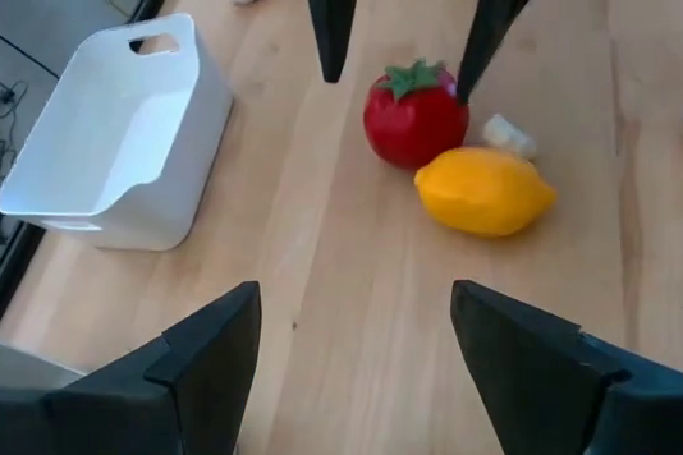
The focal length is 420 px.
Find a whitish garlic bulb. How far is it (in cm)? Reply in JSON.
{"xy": [505, 138], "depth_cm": 25.5}
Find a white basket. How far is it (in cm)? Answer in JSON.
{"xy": [104, 183], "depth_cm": 41.6}
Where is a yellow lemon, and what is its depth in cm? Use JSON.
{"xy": [485, 192], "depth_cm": 23.2}
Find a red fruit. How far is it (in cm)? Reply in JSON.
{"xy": [417, 120], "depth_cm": 25.3}
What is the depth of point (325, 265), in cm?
29.7
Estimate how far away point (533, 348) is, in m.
0.071
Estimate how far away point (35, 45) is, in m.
2.756
